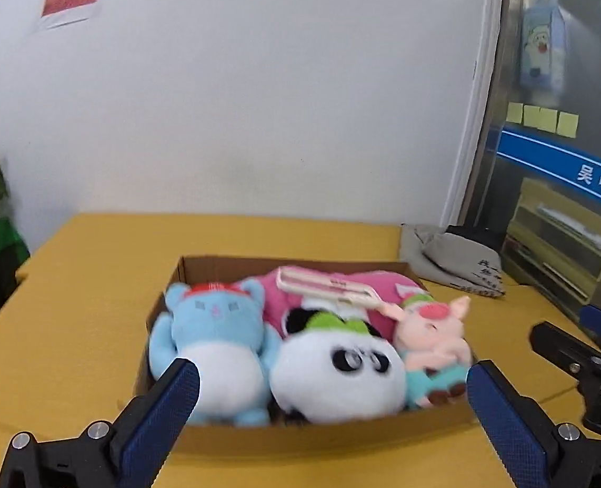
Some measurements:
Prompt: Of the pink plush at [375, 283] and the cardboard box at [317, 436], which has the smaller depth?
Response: The cardboard box

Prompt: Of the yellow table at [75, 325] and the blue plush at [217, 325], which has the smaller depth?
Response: The blue plush

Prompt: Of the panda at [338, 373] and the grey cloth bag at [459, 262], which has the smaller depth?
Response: The panda

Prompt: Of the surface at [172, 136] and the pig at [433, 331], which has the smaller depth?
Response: The pig at [433, 331]

